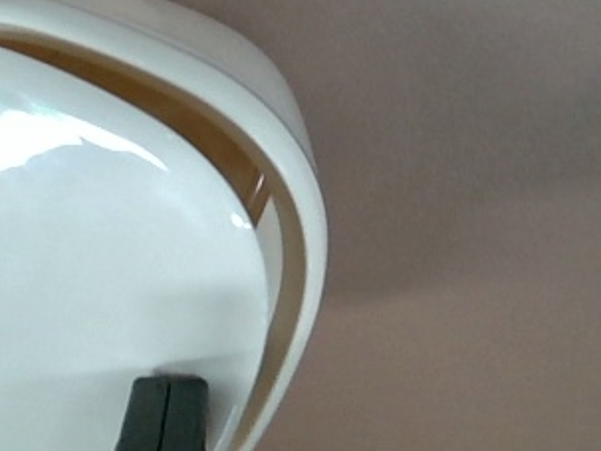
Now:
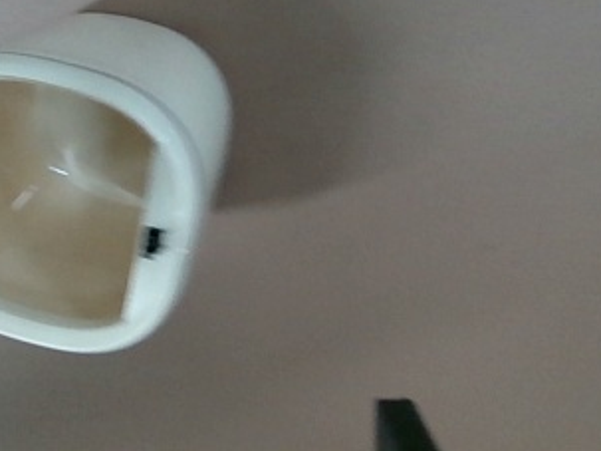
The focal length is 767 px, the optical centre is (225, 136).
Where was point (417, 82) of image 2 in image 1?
[568, 162]
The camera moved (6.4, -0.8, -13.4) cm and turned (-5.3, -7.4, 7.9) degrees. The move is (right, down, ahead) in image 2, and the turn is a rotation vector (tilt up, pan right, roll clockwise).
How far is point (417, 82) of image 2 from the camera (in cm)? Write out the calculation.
In image 1: (568, 162)
Lens distortion: small
Without the rotation = (568, 162) rotated by (5.3, 7.4, -7.9) degrees = (692, 32)
Shift in x = 692 - 417 = 275 px
Pixels from centre = 692 - 225 = 467 px
Depth = (focal length · move right - pixels from centre · move ahead) / shift = (767 · 6.4 - 467 · (-13.4)) / 275 = (4908.8 - (-6257.8)) / 275 = 11166.6 / 275 = 40.6 cm
